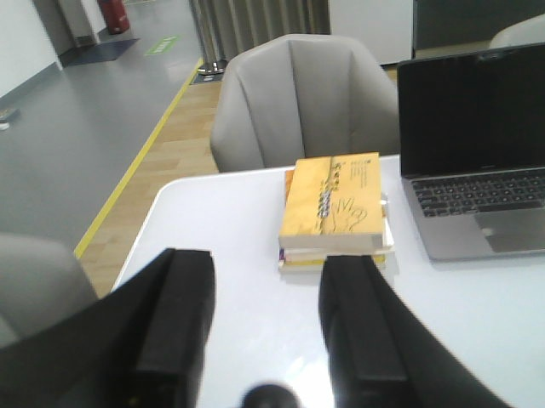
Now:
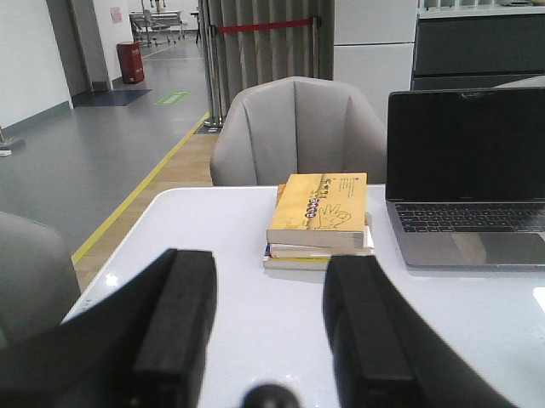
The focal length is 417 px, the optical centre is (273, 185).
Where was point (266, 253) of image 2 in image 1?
[281, 257]
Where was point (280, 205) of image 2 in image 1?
[290, 202]
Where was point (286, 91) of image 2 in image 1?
[281, 53]
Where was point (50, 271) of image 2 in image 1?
[63, 288]
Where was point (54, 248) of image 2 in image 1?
[63, 265]
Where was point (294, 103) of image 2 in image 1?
[292, 65]
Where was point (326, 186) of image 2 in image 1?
[336, 174]
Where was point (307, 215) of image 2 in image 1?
[320, 214]
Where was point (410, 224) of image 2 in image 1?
[430, 207]
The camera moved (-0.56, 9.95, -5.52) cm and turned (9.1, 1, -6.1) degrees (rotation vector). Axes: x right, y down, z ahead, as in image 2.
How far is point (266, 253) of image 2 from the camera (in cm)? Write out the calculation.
Same point in image 1: (281, 257)
Lens distortion: small
Without the rotation = (281, 257) rotated by (-9.1, -1, 6.1) degrees = (262, 328)
Shift in y = 328 - 253 = 75 px
Pixels from centre = 328 - 185 = 143 px
Depth = (focal length * move down - pixels from centre * move ahead) / shift = (417 * 9.95 - 143 * (-5.52)) / 75 = (4149.15 - (-789.36)) / 75 = 4938.51 / 75 = 65.8 cm
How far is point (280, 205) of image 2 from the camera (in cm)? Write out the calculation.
Same point in image 1: (290, 202)
Lens distortion: small
Without the rotation = (290, 202) rotated by (-9.1, -1, 6.1) degrees = (277, 271)
Shift in y = 271 - 205 = 66 px
Pixels from centre = 271 - 185 = 86 px
Depth = (focal length * move down - pixels from centre * move ahead) / shift = (417 * 9.95 - 86 * (-5.52)) / 66 = (4149.15 - (-474.72)) / 66 = 4623.87 / 66 = 70.1 cm
